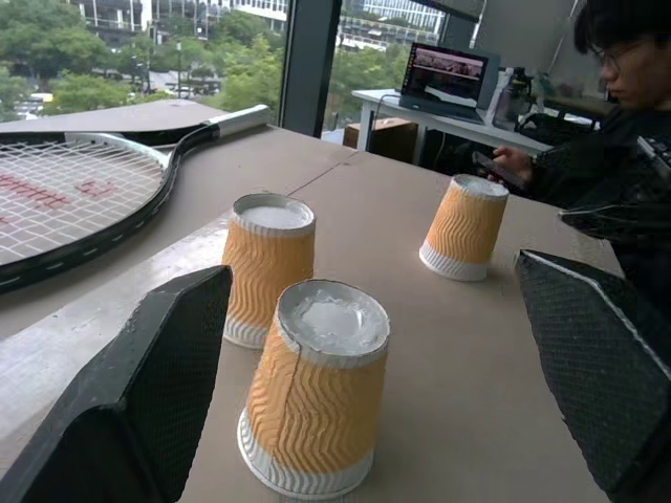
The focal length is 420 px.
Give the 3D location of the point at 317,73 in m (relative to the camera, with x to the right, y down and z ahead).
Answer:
(-0.066, -0.585, 1.330)

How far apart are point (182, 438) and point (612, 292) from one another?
7.8 centimetres

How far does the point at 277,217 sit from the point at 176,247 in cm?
14.0

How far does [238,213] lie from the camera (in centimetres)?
25.5

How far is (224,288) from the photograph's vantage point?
96 mm

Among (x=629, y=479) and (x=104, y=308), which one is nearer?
(x=629, y=479)

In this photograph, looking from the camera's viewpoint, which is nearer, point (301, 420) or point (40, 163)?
point (301, 420)

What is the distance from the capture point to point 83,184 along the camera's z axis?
39.5cm

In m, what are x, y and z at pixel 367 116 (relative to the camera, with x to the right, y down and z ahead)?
(0.100, -0.462, 1.385)

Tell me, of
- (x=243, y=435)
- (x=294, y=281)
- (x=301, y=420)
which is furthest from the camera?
(x=294, y=281)

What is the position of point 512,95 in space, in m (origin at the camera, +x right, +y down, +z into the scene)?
(0.552, -0.503, 1.299)

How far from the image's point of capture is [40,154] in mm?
429

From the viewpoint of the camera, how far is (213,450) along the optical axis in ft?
0.673

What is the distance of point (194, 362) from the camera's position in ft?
0.250

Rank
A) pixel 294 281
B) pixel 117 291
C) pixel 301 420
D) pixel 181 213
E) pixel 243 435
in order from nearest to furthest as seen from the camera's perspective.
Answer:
1. pixel 301 420
2. pixel 243 435
3. pixel 294 281
4. pixel 117 291
5. pixel 181 213

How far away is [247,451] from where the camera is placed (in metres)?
0.206

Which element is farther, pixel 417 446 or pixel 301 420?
pixel 417 446

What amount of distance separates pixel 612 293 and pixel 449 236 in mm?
314

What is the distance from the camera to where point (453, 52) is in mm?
1363

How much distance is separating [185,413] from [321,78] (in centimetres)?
139.7

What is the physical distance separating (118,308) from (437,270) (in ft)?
0.884

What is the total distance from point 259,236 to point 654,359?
204mm

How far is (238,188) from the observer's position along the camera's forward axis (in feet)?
1.579
